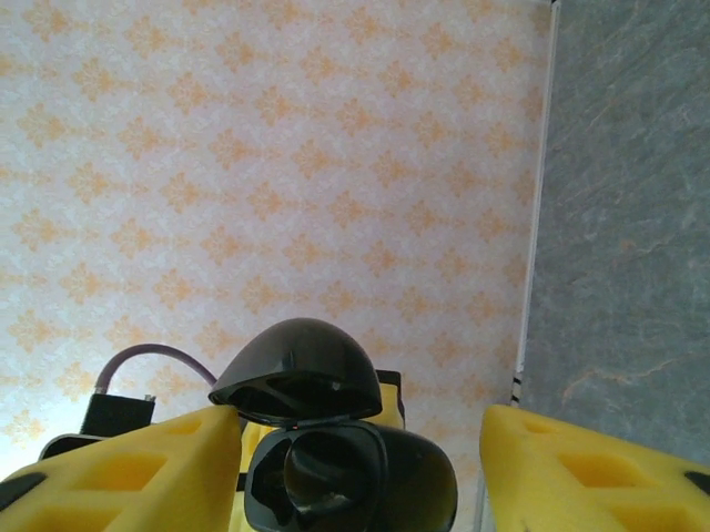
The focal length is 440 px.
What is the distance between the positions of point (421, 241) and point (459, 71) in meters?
0.284

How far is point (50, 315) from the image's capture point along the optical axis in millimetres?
606

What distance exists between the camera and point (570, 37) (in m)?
0.604

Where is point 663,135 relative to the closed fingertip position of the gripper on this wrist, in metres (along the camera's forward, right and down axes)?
(0.352, 0.315, -0.167)

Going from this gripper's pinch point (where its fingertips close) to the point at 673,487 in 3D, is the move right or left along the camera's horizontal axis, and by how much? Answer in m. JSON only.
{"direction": "right", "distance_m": 0.043}

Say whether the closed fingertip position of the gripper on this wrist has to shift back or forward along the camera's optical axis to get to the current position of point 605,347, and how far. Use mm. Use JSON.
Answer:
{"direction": "forward", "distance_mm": 408}

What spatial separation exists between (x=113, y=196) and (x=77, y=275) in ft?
0.403

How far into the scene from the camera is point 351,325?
2.276 feet

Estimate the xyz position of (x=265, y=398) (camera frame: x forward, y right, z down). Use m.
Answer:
(0.086, -0.019, 0.027)

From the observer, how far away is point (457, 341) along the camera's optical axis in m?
0.733

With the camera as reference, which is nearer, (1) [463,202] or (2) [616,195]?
(2) [616,195]

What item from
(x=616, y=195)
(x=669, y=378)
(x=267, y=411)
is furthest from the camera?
(x=616, y=195)

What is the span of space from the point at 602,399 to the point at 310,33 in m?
0.638

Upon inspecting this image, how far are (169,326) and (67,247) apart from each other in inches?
6.97

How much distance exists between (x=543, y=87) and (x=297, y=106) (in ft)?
1.373

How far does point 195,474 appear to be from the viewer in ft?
0.218

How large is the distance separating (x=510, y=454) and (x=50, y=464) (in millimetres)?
73

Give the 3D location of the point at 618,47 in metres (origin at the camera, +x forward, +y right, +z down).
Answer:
(0.514, 0.310, -0.258)

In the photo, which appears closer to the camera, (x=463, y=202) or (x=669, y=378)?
(x=669, y=378)

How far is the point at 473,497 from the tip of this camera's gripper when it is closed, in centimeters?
78.9

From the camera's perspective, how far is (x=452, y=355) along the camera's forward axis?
28.83 inches

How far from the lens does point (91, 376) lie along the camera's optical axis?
24.47 inches

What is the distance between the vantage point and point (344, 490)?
77 millimetres

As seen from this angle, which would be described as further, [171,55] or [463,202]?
[463,202]

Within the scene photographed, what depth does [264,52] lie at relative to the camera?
25.22 inches

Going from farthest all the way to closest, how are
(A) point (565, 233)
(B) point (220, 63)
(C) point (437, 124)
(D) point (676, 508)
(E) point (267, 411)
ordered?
(C) point (437, 124)
(B) point (220, 63)
(A) point (565, 233)
(E) point (267, 411)
(D) point (676, 508)

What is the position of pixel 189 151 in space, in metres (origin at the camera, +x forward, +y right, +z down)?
(0.628, -0.248, -0.162)
